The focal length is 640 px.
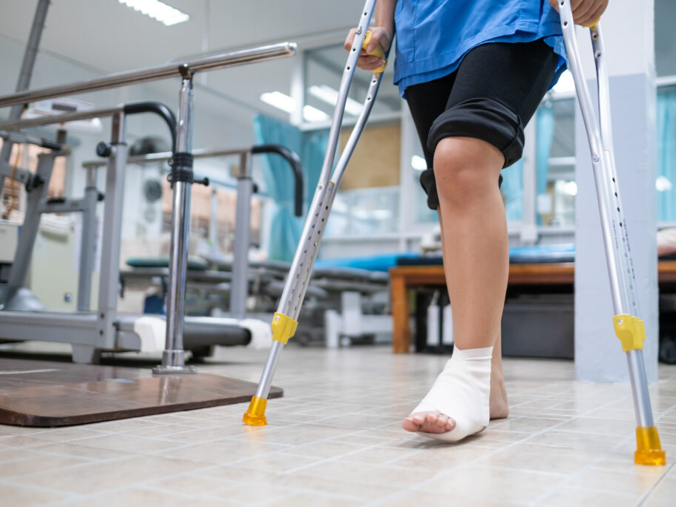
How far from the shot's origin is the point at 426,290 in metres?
4.28

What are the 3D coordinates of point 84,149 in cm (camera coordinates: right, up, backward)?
(-210, 86, -528)

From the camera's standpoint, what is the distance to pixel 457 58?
1144 mm

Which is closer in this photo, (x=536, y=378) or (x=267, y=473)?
(x=267, y=473)

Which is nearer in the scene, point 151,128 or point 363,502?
point 363,502

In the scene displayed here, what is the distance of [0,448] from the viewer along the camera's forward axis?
0.91 m

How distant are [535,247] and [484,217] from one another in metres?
4.13

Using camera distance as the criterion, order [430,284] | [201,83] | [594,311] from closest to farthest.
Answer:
[594,311], [430,284], [201,83]

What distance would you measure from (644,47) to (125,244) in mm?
6048

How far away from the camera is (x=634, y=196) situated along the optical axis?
225 cm

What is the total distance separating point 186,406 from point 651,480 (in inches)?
35.8

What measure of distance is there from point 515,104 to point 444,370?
469 mm

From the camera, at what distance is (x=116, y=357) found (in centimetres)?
320

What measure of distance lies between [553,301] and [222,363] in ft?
6.43

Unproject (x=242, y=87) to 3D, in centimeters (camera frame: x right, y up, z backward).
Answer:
(-104, 180, -696)

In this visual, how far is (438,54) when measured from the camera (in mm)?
1185

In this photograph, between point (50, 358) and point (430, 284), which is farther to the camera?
point (430, 284)

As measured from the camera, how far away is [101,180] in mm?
7354

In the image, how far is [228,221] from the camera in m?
9.41

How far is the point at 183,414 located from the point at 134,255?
6226 mm

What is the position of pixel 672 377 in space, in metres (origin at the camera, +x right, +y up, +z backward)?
(1.33, -0.49, -2.53)

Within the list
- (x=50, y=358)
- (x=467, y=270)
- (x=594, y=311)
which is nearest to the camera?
(x=467, y=270)

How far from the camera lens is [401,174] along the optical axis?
7.13m
